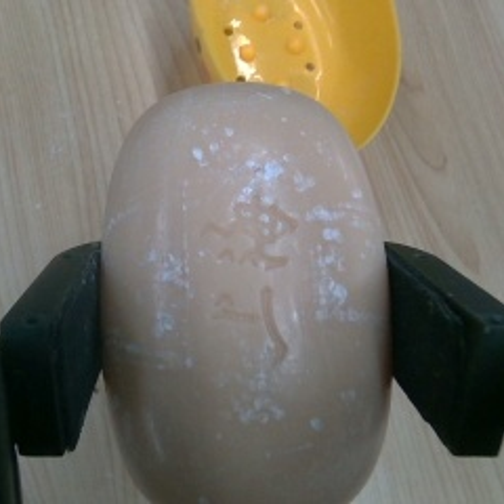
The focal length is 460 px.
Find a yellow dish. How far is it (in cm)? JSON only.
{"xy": [316, 47], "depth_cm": 18.6}
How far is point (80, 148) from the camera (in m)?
0.205
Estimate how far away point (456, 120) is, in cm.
22.5
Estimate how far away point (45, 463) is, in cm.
17.9
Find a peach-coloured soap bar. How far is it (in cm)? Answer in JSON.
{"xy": [246, 351], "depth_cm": 7.3}
